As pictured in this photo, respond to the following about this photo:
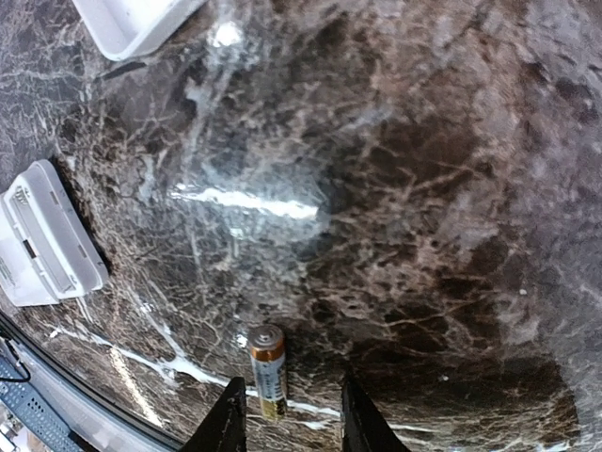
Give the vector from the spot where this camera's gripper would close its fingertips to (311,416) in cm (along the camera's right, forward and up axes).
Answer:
(0.7, 1.7, -2.2)

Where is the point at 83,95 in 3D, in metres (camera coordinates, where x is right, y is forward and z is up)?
(-0.062, 0.077, 0.039)

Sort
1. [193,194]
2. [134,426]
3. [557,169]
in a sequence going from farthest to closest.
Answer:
[134,426]
[193,194]
[557,169]

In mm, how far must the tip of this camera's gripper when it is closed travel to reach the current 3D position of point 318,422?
32

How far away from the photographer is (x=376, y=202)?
0.064 m

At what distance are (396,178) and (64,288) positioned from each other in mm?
133

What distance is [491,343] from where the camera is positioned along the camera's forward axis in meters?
0.069

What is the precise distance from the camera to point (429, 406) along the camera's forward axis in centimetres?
8.7

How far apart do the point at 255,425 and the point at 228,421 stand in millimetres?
78

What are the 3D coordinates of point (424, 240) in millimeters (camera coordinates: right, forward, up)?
(28, 64, -3)

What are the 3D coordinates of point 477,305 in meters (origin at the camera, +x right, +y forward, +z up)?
(0.044, 0.066, -0.019)

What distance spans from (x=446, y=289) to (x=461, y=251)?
0.010m

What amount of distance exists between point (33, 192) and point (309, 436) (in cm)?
14.5

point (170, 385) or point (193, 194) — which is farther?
point (170, 385)

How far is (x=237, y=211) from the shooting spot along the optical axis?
7.7 centimetres

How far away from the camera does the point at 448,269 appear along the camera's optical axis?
65 mm

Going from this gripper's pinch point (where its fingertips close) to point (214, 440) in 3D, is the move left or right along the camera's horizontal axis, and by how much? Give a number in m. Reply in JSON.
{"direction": "left", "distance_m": 0.018}

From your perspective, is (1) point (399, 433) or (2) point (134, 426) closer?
(1) point (399, 433)

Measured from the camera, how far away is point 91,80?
7.3 cm

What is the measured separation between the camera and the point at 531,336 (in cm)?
6.4

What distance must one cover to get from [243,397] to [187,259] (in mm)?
45

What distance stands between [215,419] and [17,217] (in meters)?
0.112

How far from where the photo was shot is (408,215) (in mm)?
63

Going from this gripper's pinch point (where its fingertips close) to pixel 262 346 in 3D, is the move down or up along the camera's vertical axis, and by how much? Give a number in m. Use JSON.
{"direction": "up", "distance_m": 0.018}

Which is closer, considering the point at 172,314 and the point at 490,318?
the point at 490,318

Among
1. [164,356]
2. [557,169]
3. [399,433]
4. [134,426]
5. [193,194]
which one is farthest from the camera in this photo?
[134,426]

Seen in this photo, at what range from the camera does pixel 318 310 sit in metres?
0.083
